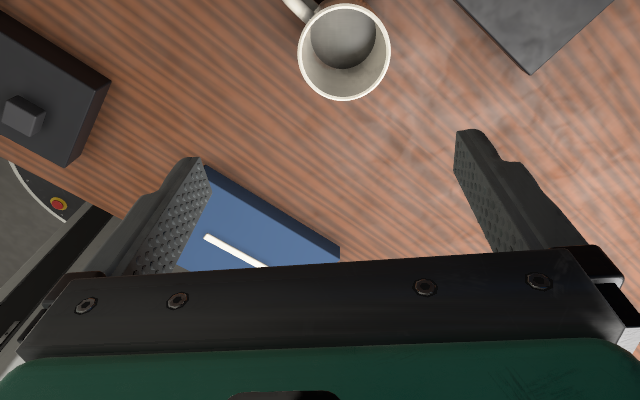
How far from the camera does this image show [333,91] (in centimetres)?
32.8

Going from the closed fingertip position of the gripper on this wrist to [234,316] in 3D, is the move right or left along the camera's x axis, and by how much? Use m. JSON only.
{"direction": "left", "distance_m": 0.019}

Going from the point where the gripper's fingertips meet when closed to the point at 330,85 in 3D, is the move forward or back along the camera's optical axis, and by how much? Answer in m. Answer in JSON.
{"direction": "forward", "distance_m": 0.174}

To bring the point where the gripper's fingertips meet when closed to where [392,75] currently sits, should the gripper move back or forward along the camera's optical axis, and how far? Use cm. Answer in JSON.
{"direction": "forward", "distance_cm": 22.7}

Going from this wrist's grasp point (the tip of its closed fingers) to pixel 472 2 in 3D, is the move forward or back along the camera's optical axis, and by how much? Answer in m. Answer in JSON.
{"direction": "forward", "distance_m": 0.165}

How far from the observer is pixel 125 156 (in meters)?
0.462

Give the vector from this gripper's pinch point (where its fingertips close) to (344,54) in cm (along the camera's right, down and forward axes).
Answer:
(2.2, -13.2, 21.1)

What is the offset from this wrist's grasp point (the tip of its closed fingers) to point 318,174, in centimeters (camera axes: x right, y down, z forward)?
(-0.5, -1.6, 30.1)

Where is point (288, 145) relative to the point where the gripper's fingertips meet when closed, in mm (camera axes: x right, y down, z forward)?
(-41, -50, 280)

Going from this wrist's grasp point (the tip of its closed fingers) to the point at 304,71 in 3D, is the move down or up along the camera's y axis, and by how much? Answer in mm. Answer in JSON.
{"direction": "up", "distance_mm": 92}

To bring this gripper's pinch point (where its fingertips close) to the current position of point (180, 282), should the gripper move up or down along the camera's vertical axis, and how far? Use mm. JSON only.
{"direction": "down", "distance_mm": 35}

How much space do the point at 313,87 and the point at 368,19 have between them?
10.2cm

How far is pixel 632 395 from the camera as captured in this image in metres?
0.050

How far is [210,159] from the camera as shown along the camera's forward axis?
46.0cm

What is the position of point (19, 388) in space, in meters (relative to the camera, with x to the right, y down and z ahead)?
(-0.052, 0.033, 0.063)

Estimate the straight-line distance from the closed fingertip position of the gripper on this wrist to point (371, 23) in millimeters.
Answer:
252

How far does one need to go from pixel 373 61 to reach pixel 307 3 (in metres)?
0.079

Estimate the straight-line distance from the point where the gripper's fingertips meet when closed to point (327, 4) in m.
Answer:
0.194

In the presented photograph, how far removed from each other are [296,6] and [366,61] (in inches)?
4.08

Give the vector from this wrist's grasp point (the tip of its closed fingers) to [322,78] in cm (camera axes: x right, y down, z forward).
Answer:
(0.0, -9.7, 17.8)
